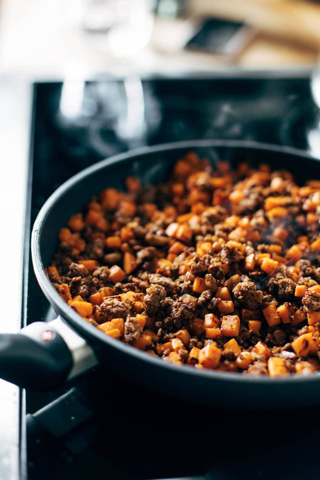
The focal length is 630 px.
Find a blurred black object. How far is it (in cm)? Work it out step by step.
Position in the image: (221, 37)
Endpoints: (188, 40), (254, 33)
Span in the image = √((254 - 188)² + (40 - 33)²) = 66 px
Real span ≈ 9.5 cm
Distance from the camera = focal length × real span / span in the image = 630 × 9.5 / 66 = 90.7 cm
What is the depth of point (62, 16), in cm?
97.0
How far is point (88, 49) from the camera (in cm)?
91.3
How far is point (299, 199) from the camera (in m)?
0.65
